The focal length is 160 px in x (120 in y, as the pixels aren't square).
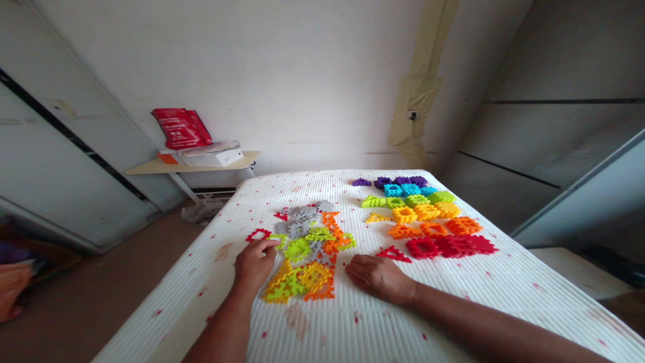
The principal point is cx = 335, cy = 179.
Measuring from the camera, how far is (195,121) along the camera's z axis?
1167 mm

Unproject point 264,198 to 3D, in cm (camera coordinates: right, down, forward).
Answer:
(-26.3, 9.6, 59.0)

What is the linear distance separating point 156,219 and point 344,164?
1804 mm

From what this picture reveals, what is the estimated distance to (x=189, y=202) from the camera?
1.553 meters

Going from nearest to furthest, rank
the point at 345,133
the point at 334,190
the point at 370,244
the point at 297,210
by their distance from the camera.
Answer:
the point at 370,244 < the point at 297,210 < the point at 334,190 < the point at 345,133

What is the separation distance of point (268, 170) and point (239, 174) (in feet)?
0.970

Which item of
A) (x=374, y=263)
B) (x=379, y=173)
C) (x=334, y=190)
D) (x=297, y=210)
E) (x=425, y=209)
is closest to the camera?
(x=374, y=263)

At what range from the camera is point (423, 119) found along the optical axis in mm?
1198

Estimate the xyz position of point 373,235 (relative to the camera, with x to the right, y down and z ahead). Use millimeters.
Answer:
(102, 198, 420)

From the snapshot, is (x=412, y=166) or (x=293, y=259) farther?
(x=412, y=166)

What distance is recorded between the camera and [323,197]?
586 mm

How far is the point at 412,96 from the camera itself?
1084mm

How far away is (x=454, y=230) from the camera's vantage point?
0.405 meters

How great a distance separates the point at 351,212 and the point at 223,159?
104.0 centimetres

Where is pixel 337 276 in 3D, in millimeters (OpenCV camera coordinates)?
(5, 264, 326)

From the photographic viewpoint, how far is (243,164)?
3.712 feet

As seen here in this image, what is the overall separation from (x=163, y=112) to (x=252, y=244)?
137.7 centimetres

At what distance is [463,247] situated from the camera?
333mm

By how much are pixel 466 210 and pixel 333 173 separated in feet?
1.697

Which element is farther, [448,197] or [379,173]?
[379,173]

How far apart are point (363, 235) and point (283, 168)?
1367 mm

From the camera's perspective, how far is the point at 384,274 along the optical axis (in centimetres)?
27.5

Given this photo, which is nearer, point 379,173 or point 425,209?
point 425,209
